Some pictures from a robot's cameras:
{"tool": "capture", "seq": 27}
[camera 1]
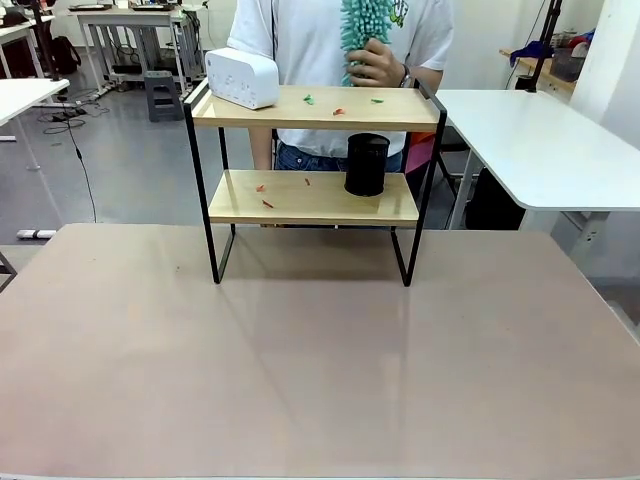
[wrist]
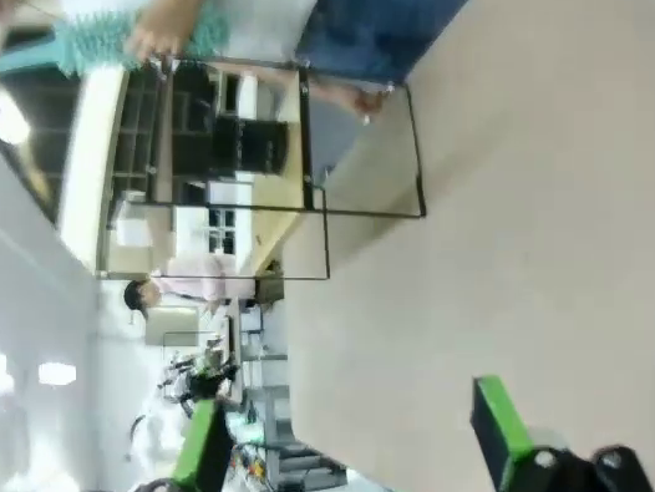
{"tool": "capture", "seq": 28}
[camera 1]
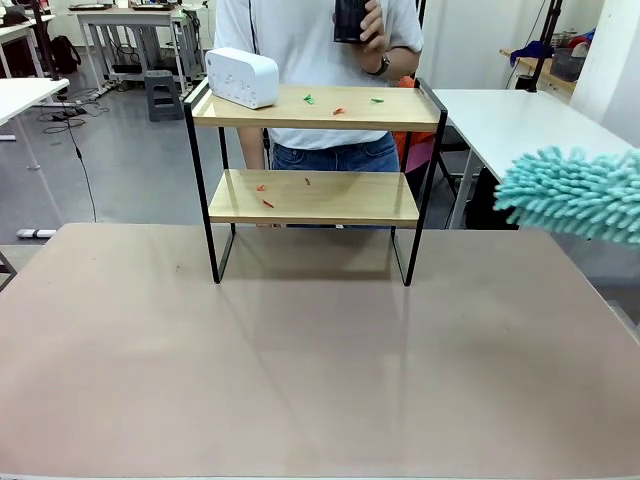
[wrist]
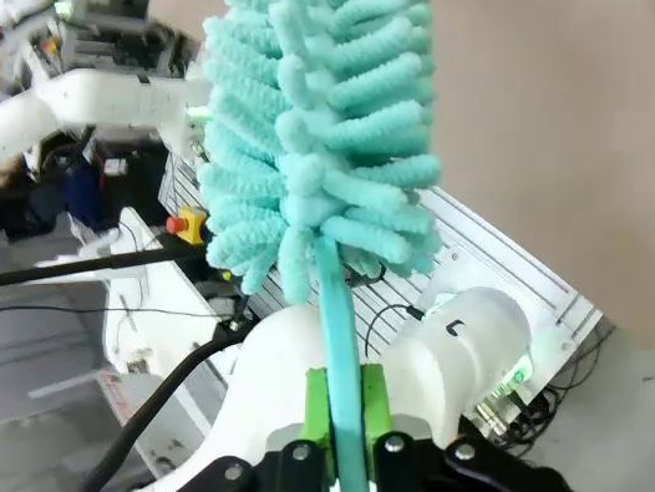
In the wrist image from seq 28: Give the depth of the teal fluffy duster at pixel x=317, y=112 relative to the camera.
11.2 centimeters.
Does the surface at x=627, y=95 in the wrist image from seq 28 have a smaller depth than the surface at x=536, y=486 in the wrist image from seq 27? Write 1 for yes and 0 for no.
0
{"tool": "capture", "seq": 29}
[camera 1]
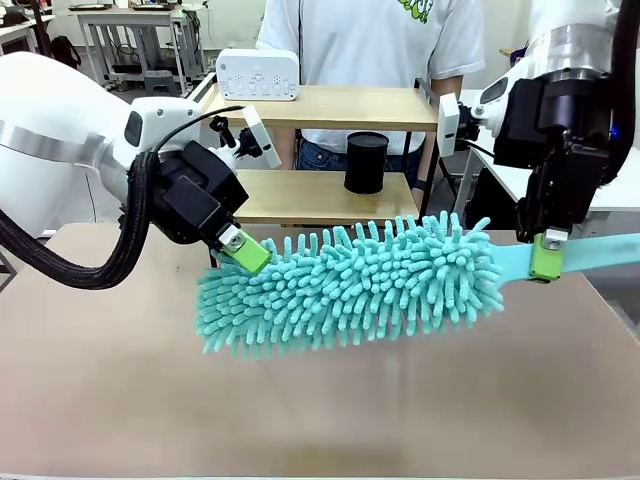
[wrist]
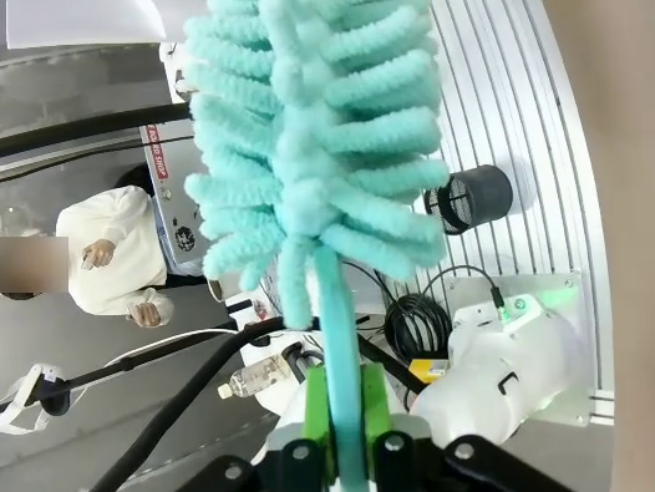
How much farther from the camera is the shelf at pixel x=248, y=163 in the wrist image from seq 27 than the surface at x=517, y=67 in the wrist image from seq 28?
16.5 centimeters.
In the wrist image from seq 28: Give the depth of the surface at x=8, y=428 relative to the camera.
205.9 centimeters.
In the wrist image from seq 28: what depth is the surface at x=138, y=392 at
97.6 centimeters.
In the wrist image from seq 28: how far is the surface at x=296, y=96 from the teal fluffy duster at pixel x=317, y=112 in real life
0.8 centimeters.
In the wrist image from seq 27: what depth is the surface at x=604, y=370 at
29.4 centimeters.
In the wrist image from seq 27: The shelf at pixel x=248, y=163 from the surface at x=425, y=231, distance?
25.3 centimeters.
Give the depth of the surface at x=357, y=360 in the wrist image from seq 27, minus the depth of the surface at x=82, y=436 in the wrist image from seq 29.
-124.6 centimeters.
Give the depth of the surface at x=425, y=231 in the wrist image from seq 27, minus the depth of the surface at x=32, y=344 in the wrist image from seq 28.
-241.6 centimeters.
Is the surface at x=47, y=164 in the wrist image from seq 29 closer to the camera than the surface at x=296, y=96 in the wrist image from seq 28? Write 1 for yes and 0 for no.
0
